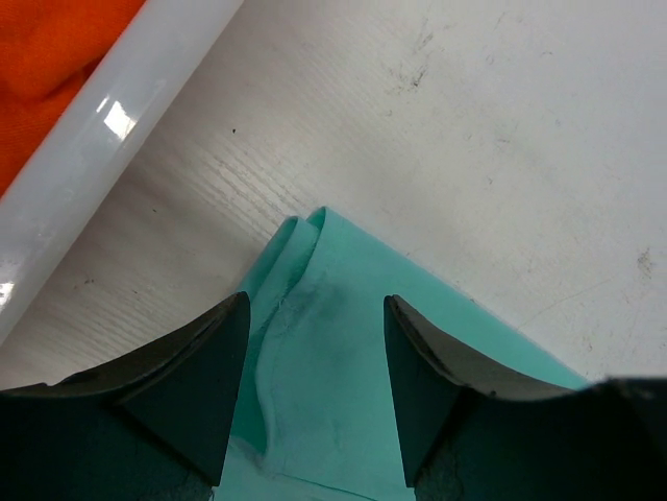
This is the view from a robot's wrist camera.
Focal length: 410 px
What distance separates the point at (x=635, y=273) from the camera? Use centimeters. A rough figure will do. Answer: Depth: 26 cm.
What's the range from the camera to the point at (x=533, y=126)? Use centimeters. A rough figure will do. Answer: 23 cm, roughly.
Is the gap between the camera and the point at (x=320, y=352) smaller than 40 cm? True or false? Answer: true
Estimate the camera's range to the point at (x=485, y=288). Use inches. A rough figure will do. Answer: Looks like 9 in.
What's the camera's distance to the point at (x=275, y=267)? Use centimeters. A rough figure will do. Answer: Maybe 19 cm.
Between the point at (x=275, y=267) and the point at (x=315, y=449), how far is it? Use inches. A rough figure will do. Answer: That's roughly 4 in.
